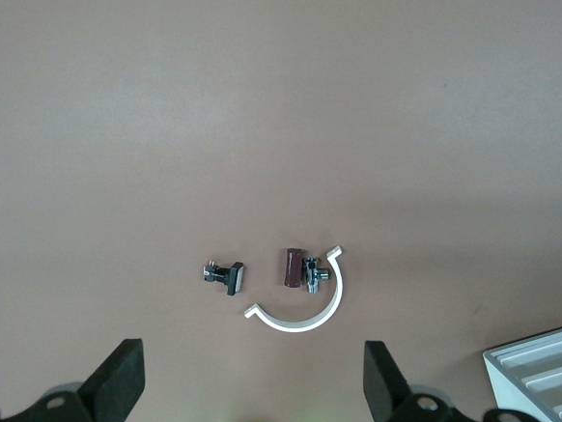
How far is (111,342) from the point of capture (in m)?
0.674

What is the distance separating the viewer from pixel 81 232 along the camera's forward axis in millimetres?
642

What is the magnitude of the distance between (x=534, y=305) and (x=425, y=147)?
343 mm

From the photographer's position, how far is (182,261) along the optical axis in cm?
64.7

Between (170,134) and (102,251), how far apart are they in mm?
238

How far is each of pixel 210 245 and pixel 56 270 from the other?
0.281 m

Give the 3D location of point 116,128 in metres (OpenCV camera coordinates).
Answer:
(-0.270, -0.135, 0.613)

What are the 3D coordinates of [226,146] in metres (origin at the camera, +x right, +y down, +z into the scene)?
(-0.089, -0.106, 0.614)

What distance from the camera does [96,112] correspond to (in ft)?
1.997

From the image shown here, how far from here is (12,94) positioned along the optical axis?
0.606 metres

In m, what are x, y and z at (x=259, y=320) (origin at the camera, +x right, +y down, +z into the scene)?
(-0.039, 0.194, 0.661)

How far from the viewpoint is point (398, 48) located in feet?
1.922

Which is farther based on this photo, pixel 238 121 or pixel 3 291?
pixel 3 291

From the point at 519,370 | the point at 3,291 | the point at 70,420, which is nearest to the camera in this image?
the point at 70,420

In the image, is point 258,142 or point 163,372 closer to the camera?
point 258,142

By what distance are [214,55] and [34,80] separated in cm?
29.7

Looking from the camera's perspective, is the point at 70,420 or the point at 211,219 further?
the point at 211,219

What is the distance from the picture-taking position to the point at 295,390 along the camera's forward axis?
68.3 centimetres

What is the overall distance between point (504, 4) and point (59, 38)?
2.264 ft

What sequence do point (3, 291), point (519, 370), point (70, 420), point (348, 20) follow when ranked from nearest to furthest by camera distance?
point (70, 420) → point (348, 20) → point (519, 370) → point (3, 291)

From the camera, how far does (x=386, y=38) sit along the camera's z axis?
58.3 centimetres

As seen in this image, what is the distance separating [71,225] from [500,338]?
0.781m

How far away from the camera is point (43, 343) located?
67.7cm
